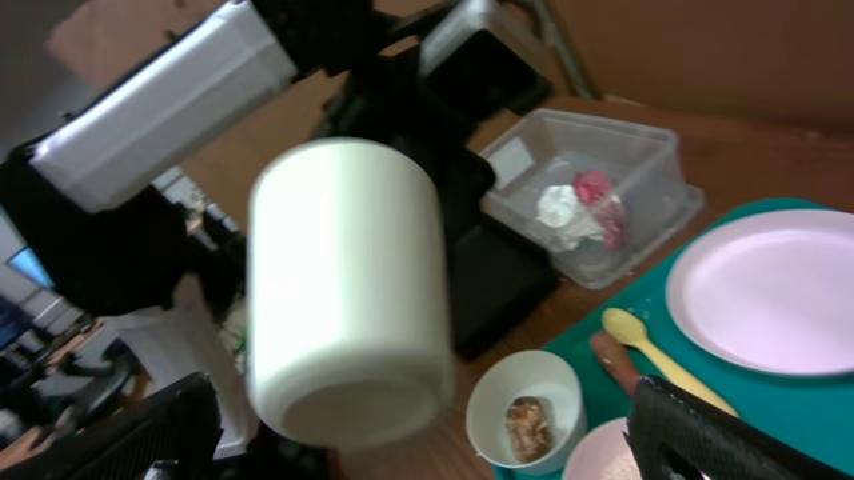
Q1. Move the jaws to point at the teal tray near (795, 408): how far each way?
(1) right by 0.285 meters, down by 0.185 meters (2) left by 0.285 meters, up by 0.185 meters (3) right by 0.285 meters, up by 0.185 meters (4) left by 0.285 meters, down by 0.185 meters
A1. 1

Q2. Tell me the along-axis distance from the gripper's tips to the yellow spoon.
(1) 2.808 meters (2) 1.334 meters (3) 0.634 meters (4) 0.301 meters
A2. 4

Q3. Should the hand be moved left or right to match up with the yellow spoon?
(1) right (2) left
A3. 1

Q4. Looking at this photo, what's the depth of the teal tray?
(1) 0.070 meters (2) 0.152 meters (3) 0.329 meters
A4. 3

